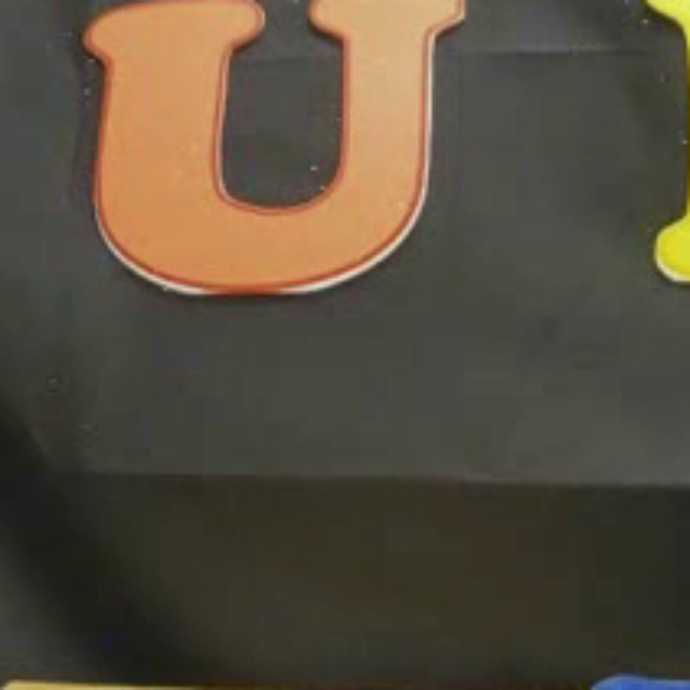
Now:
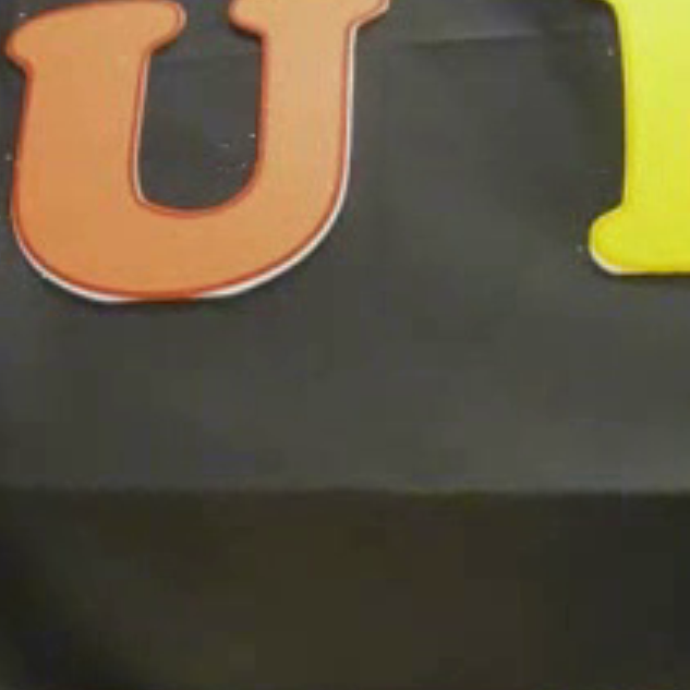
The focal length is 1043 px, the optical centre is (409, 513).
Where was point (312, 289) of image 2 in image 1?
[390, 287]
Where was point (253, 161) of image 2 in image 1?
[334, 162]
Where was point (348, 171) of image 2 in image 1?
[426, 175]
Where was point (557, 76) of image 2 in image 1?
[626, 90]
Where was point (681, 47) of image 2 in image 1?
out of view
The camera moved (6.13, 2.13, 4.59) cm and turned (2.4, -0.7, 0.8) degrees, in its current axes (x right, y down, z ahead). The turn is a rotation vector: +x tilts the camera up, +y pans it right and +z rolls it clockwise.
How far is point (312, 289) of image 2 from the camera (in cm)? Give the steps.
Same point in image 1: (390, 287)
Lens distortion: too large to triangulate
Estimated depth ≈ 69.7 cm
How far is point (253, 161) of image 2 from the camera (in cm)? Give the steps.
Same point in image 1: (334, 162)
Lens distortion: too large to triangulate
Estimated depth ≈ 70.6 cm
